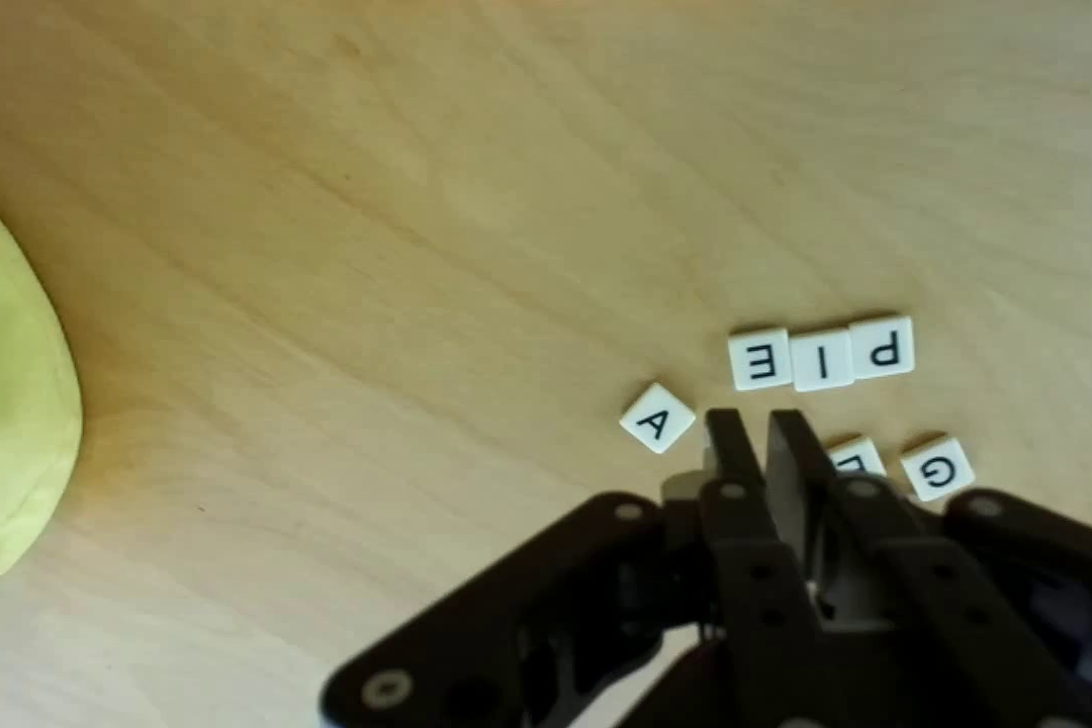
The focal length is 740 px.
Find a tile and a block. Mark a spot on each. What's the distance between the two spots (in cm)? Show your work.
Tile: at (879, 335), depth: about 23.1 cm
Block: at (658, 418), depth: about 24.7 cm
Offset in the image plane: about 7.3 cm
Depth offset = 24.7 - 23.1 = 1.6 cm
Total distance = sqrt(offset in the image plane^2 + depth offset^2) = sqrt(7.3^2 + 1.6^2) = 7.5 cm
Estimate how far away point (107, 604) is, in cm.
29.8
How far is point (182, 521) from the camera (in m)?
0.280
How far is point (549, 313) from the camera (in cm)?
23.9
